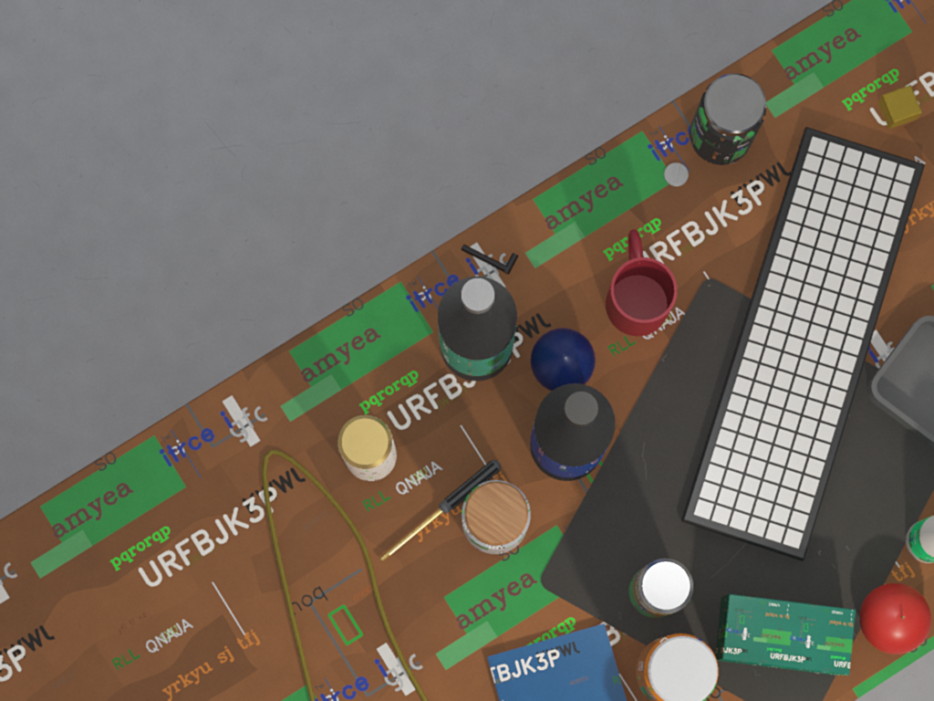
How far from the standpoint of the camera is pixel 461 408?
2.306 m

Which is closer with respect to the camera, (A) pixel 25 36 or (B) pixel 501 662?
(B) pixel 501 662

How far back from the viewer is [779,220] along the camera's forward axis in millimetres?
2319

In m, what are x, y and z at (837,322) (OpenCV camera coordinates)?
(0.382, -0.029, 2.300)

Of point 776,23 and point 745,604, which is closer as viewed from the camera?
point 745,604

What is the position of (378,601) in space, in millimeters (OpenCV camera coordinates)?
(-91, 255, 2271)

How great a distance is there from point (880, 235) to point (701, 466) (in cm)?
30.6

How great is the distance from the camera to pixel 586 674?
2.256m

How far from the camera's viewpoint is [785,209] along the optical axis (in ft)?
7.615

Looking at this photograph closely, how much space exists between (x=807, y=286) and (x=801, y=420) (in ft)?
0.458

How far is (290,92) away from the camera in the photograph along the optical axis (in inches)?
117.54

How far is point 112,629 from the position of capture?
2.272 meters

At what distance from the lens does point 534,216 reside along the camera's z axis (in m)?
2.336

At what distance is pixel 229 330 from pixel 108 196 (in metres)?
0.243

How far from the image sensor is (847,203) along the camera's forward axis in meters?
2.322

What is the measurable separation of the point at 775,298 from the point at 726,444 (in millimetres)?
161

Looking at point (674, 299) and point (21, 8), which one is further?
point (21, 8)
